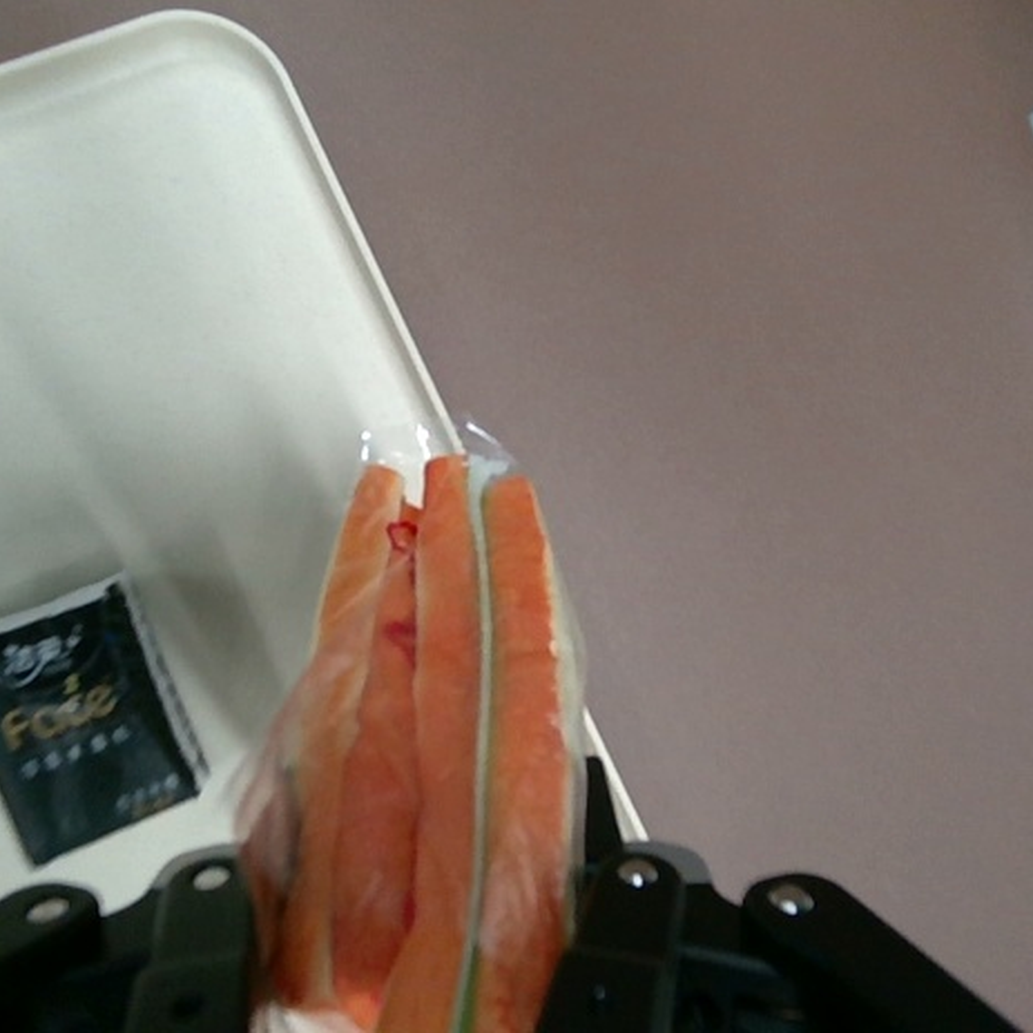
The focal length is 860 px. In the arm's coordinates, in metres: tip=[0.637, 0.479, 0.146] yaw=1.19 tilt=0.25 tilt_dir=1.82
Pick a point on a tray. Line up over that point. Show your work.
Tray: at (32, 322)
Going straight down, the gripper lands at: (453, 793)
Offset right in the picture ≈ -0.116 m
Offset up in the picture ≈ 0.116 m
Picture right, in the arm's axes = (cos(yaw), sin(yaw)) = (cos(1.19), sin(1.19)) = (0.372, 0.928)
Picture up, in the arm's axes = (-sin(yaw), cos(yaw)) = (-0.928, 0.372)
Move = offset right * picture right + offset up * picture up = -0.116 * (0.372, 0.928) + 0.116 * (-0.928, 0.372) = (-0.151, -0.064) m
New position = tip + move = (0.637, 0.479) + (-0.151, -0.064) = (0.486, 0.415) m
Length of the move = sqrt((-0.151)^2 + (-0.064)^2) = 0.164 m
Lined up already (within 0.02 m)? 0.164 >= 0.02, so no
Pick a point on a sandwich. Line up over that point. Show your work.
Sandwich: at (433, 744)
Going straight down, the gripper lands at: (453, 793)
Offset right in the picture ≈ -0.007 m
Offset up in the picture ≈ 0.019 m
Picture right, in the arm's axes = (cos(yaw), sin(yaw)) = (cos(1.19), sin(1.19)) = (0.372, 0.928)
Picture up, in the arm's axes = (-sin(yaw), cos(yaw)) = (-0.928, 0.372)
Move = offset right * picture right + offset up * picture up = -0.007 * (0.372, 0.928) + 0.019 * (-0.928, 0.372) = (-0.020, 0.001) m
New position = tip + move = (0.637, 0.479) + (-0.020, 0.001) = (0.617, 0.480) m
Length of the move = sqrt((-0.020)^2 + 0.001^2) = 0.02002 m
Lined up already (within 0.02 m)? 0.02002 >= 0.02, so no
